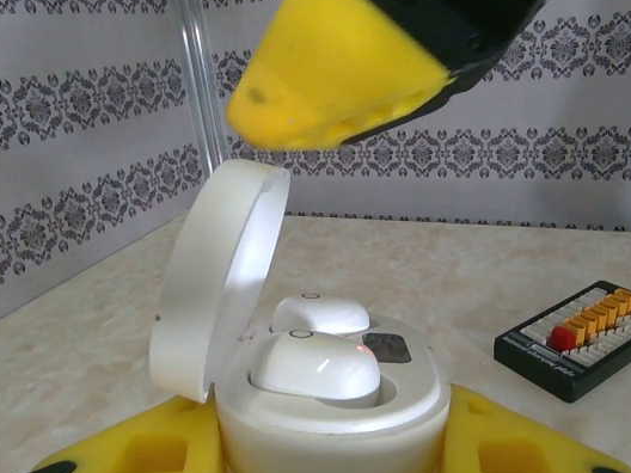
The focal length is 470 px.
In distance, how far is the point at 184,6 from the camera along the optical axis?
723mm

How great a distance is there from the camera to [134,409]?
0.356 meters

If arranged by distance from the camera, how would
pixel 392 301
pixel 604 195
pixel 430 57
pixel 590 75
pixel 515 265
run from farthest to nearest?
pixel 604 195 > pixel 590 75 > pixel 515 265 > pixel 392 301 > pixel 430 57

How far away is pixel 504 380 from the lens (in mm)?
339

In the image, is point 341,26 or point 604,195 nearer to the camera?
point 341,26

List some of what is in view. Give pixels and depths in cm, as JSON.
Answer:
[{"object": "white charging case", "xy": [330, 431], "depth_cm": 6.3}]

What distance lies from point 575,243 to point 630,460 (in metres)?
0.312

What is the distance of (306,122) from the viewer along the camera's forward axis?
13.2 centimetres

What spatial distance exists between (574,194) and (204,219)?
2.222ft

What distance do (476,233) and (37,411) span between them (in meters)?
0.492

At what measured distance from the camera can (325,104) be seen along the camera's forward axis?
133 mm

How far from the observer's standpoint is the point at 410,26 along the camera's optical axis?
13.8 centimetres

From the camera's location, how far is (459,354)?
37.3cm

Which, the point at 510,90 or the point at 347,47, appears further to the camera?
the point at 510,90

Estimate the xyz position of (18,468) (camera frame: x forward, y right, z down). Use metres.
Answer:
(0.315, -0.199, 0.156)

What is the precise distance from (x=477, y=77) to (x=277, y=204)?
0.276 ft

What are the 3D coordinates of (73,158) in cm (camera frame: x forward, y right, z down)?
(59.2, -30.1, -9.7)

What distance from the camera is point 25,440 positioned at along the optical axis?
34.0 centimetres
